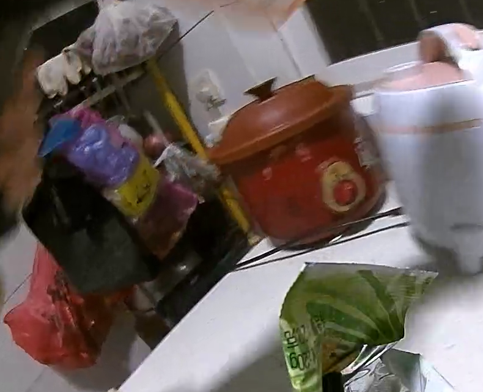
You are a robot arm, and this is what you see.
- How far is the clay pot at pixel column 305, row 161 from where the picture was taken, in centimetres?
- 47.4 cm.
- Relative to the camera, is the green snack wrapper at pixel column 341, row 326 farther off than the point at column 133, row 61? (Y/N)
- N.
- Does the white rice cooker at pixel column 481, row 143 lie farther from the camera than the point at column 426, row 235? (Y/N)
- N.
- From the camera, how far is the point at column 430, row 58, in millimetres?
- 375 mm.
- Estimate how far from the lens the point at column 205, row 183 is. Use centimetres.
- 94.0 cm.
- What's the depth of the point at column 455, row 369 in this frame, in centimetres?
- 24.4 cm.
